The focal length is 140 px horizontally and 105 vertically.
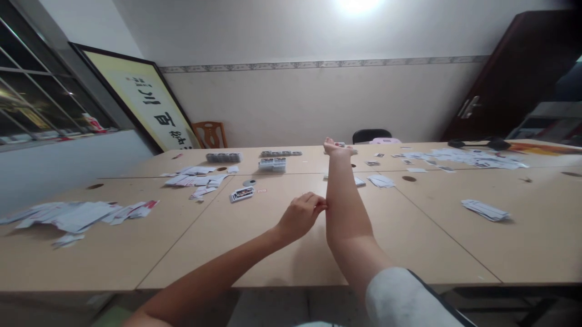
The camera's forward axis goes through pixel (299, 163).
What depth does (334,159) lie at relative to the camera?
1.177ft

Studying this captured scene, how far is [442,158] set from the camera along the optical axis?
855 millimetres

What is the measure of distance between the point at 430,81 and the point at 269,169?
2.291 meters

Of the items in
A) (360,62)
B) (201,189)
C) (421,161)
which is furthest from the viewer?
(360,62)

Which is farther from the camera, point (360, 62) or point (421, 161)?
point (360, 62)

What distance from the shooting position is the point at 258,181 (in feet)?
2.210

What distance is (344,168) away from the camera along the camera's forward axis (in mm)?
342

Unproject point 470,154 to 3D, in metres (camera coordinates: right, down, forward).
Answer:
(1.073, -0.077, 0.905)

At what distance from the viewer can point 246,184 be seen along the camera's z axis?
25.62 inches

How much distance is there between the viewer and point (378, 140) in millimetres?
1652

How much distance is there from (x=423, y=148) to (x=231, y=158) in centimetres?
133.0

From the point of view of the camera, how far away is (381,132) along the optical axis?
5.478ft

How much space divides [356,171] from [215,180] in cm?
69.7

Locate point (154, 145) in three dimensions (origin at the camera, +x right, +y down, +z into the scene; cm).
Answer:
(-165.9, -27.1, 163.6)

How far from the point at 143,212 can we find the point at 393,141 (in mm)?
1988

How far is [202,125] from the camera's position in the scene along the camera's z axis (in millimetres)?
2118

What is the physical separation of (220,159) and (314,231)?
797mm

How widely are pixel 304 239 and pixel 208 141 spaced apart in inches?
100.63

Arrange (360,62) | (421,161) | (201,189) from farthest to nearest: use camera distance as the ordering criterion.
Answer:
1. (360,62)
2. (421,161)
3. (201,189)

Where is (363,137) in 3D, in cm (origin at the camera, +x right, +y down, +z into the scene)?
(71.8, -39.9, 163.0)

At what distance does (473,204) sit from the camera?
1.587 ft

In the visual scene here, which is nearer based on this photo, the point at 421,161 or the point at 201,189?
the point at 201,189
